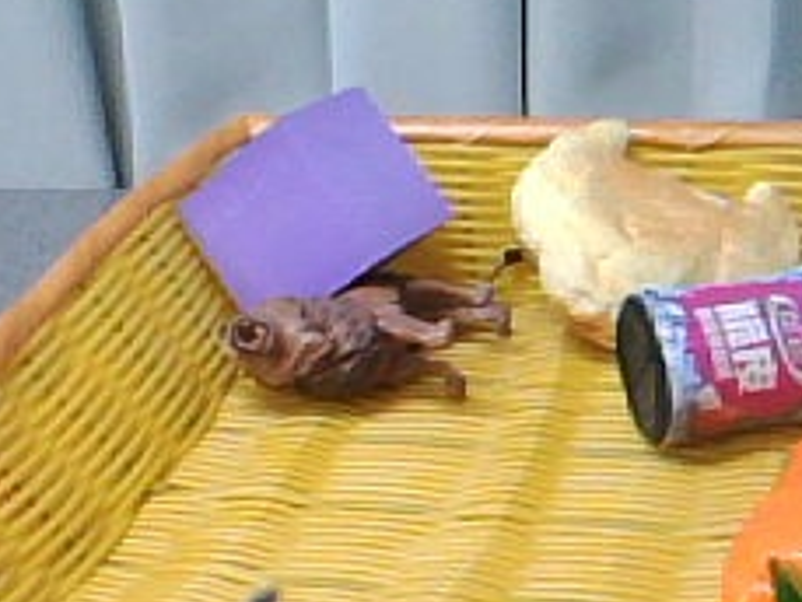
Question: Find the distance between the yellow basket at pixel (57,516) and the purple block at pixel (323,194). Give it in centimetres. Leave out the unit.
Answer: 16.2

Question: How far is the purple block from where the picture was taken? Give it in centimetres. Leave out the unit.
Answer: 58.7

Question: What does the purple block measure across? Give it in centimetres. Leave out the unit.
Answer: 7.9

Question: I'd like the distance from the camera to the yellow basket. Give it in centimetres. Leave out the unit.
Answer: 48.9

